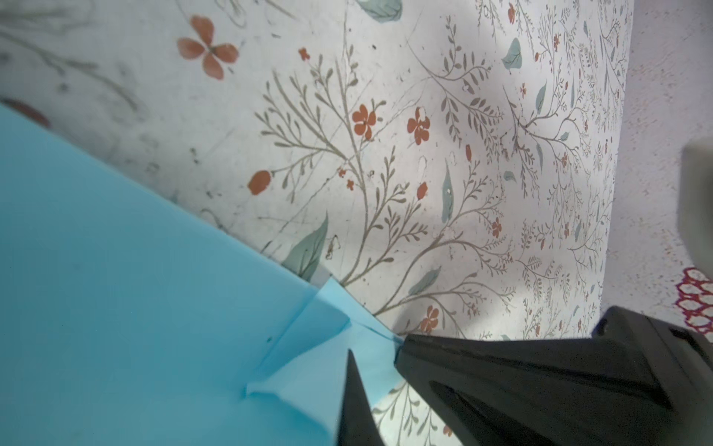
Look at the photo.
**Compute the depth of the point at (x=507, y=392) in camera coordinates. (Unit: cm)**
approximately 8.6 cm

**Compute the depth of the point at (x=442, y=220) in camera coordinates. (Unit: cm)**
approximately 13.8 cm

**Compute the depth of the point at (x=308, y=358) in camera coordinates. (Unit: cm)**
approximately 8.8 cm

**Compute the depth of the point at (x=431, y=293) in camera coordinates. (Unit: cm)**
approximately 13.7 cm

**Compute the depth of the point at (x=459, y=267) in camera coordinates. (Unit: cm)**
approximately 15.2 cm

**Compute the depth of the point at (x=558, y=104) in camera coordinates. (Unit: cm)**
approximately 24.0 cm

